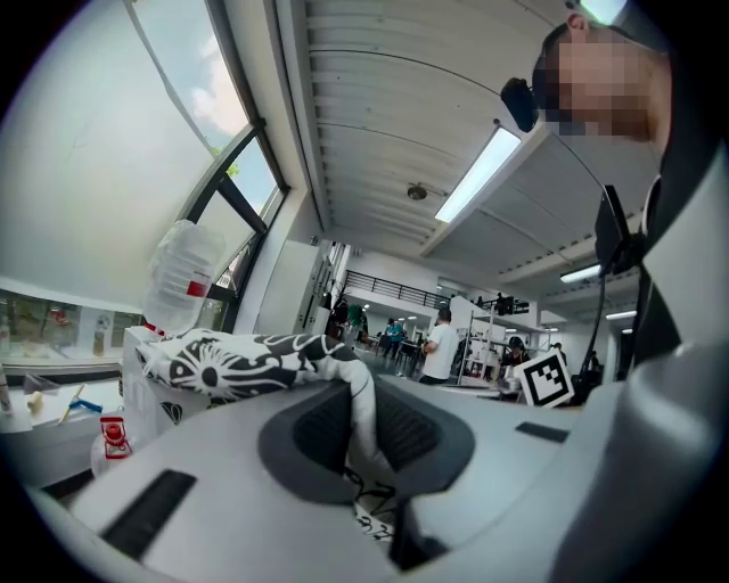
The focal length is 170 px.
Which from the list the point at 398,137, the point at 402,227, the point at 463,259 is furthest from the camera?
the point at 463,259

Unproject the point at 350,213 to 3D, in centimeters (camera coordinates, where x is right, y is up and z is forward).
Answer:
(-23.8, 128.2, 263.7)

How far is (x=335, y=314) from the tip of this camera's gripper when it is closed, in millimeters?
3297

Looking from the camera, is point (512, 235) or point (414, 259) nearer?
point (512, 235)

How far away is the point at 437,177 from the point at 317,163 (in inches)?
53.06

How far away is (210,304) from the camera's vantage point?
1.296 metres

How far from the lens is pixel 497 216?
178.8 centimetres

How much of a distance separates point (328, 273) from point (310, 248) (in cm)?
80.0

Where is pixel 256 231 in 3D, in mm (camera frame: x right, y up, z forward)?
(-1174, 657, 1626)

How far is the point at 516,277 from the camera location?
8.752 ft

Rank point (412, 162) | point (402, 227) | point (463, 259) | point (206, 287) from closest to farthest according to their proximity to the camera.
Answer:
1. point (206, 287)
2. point (412, 162)
3. point (402, 227)
4. point (463, 259)

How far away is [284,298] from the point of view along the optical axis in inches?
63.62

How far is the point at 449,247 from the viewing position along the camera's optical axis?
9.314 feet

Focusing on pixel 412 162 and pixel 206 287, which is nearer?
pixel 206 287

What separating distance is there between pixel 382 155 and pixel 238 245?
1.738 m

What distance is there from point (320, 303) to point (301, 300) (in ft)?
2.762

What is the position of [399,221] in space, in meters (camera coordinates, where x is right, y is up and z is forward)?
(0.538, 1.108, 2.541)

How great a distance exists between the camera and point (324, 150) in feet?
5.126

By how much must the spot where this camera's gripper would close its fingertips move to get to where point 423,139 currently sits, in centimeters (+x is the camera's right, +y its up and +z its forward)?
(52.6, 145.5, 110.6)

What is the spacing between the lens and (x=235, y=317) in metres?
1.526

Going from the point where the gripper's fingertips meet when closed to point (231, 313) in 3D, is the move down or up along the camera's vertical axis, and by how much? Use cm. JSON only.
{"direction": "down", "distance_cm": 17.4}

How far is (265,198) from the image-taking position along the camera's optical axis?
64.76 inches

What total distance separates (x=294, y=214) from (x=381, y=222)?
55.91 inches

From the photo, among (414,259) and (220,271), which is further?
(414,259)

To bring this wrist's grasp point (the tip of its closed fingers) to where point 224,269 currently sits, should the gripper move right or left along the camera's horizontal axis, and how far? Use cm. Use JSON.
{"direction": "left", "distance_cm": 135.7}

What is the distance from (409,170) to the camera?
1602 millimetres

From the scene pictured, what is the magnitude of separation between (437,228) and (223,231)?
8.794 feet
